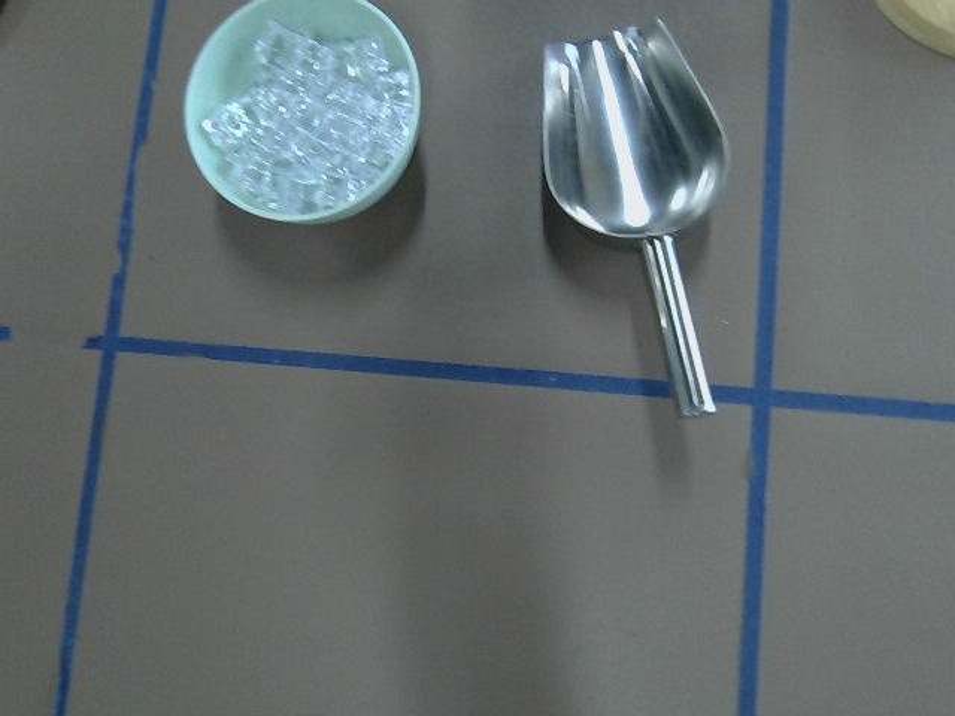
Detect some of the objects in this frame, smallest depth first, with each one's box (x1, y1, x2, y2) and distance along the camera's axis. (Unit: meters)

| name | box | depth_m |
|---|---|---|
| metal scoop | [543, 19, 728, 416] | 0.390 |
| light green bowl | [184, 0, 421, 224] | 0.404 |

